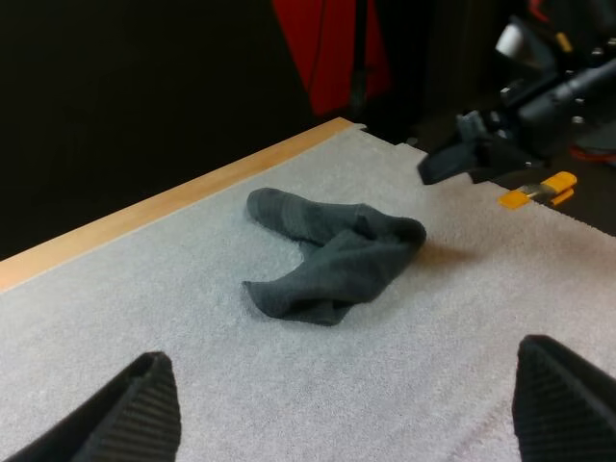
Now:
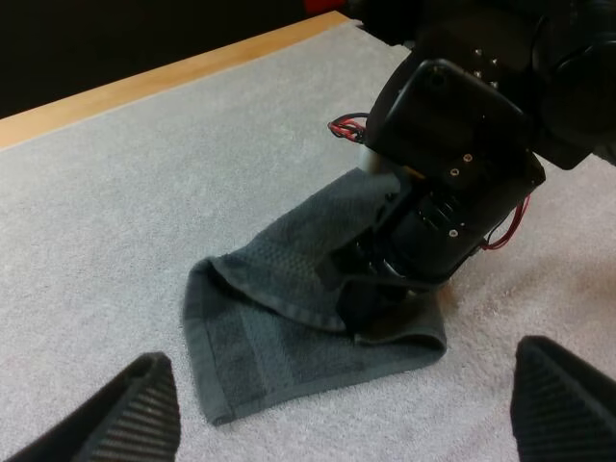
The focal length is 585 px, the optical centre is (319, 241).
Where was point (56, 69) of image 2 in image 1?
[84, 195]
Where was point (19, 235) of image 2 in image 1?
[53, 359]
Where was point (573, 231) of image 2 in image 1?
[593, 311]
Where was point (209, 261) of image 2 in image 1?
hidden
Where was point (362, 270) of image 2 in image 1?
moved
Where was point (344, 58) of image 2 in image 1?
[351, 160]
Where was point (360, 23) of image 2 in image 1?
[363, 126]
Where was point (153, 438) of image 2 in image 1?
on the gripper
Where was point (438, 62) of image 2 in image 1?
moved
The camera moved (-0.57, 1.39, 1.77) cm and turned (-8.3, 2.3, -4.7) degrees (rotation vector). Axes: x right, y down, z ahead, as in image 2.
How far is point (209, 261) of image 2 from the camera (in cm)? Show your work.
Same point in image 1: hidden, so can't triangulate
Estimated depth ≈ 49.9 cm
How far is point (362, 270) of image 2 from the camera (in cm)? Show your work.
Same point in image 1: it moved, so can't triangulate
Estimated depth ≈ 38.8 cm
